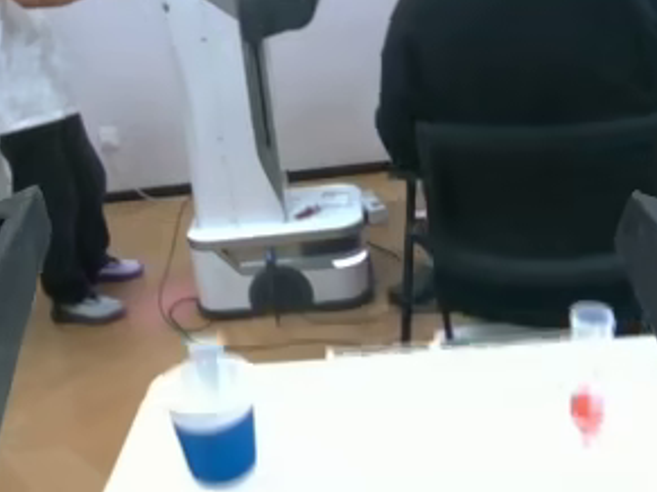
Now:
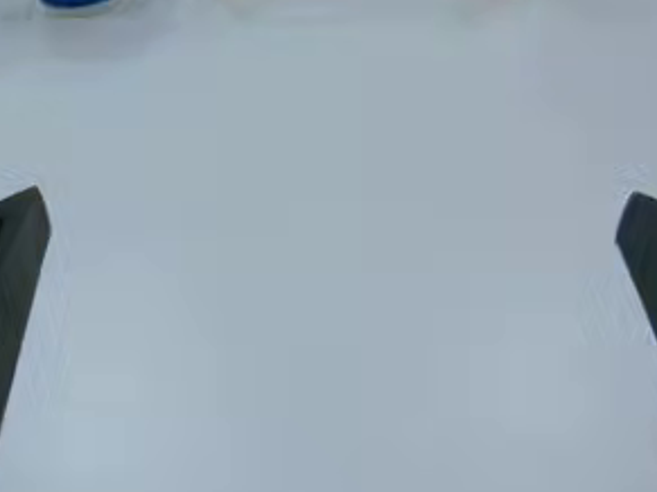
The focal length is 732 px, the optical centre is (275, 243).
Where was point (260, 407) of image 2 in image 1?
out of view
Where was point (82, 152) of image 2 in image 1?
out of view
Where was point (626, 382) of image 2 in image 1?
out of view
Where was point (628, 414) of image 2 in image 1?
out of view
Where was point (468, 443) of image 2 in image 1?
out of view
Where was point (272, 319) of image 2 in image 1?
out of view
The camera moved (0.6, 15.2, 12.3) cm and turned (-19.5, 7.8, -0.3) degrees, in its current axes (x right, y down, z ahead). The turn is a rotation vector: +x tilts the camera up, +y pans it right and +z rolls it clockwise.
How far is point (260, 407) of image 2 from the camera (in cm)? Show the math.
Match in image 1: out of view, so can't triangulate
Depth ≈ 26.7 cm
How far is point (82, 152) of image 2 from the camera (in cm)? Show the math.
Match in image 1: out of view, so can't triangulate
Depth ≈ 38.9 cm
